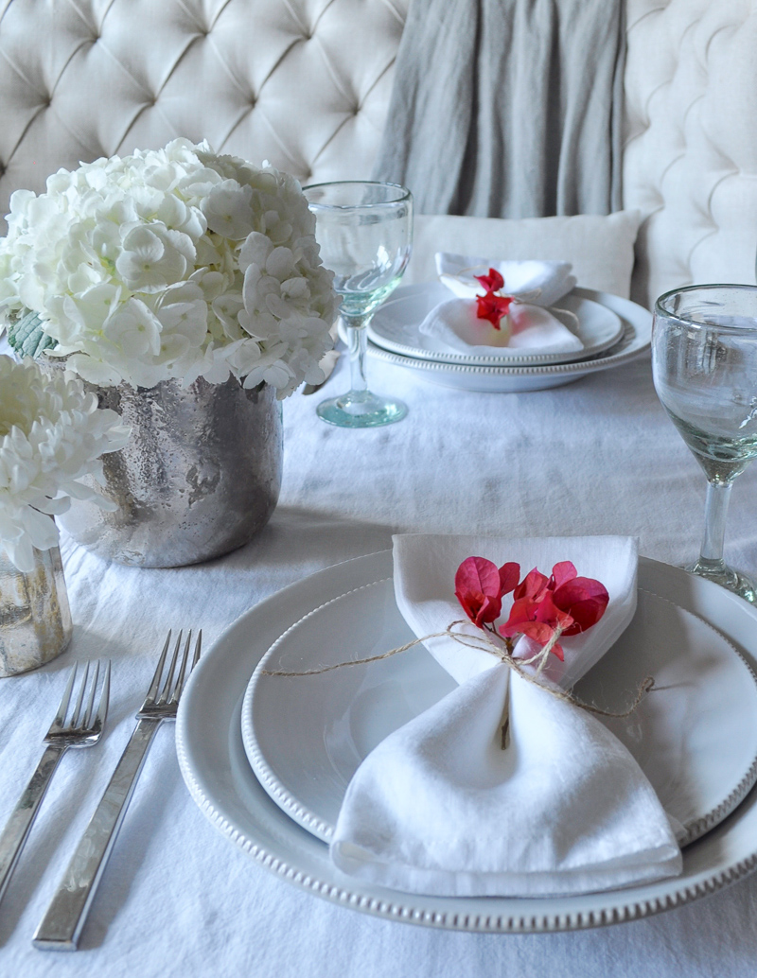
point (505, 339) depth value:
1.10 m
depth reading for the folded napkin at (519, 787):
0.61 m
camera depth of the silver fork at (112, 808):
0.66 m
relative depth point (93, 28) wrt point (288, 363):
1.10 m
